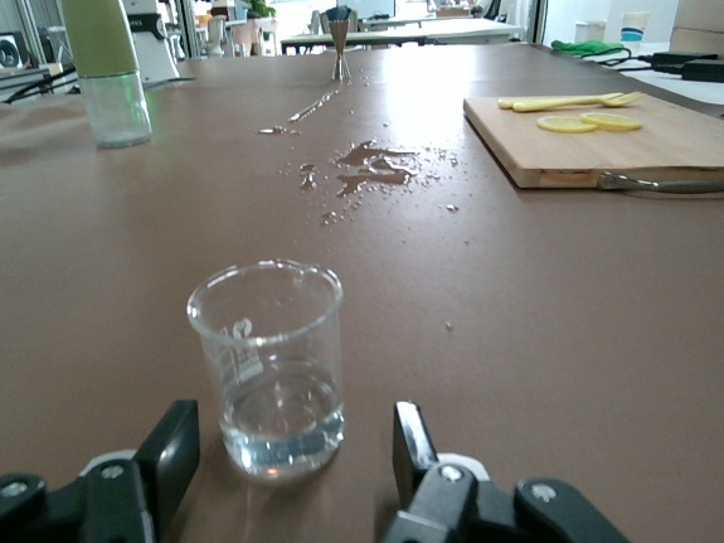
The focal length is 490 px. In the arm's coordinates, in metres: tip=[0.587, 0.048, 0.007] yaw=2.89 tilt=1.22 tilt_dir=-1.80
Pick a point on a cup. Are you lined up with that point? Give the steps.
Cup: at (265, 316)
Going straight down, the gripper lands at: (298, 424)
Error right in the image ≈ -0.016 m
Error up in the image ≈ 0.050 m
Image right, in the arm's axes = (cos(yaw), sin(yaw)) = (cos(2.89), sin(2.89)) = (-0.969, 0.249)
Image up, in the arm's axes = (-sin(yaw), cos(yaw)) = (-0.249, -0.969)
Move = error right × image right + error up × image up = -0.016 × (-0.969, 0.249) + 0.050 × (-0.249, -0.969) = (0.003, -0.052) m
New position = tip + move = (0.587, 0.048) + (0.003, -0.052) = (0.590, -0.004) m
Distance to move = √(0.003² + (-0.052)²) = 0.052 m
Lined up (within 0.02 m)? 0.052 ≥ 0.02, so no
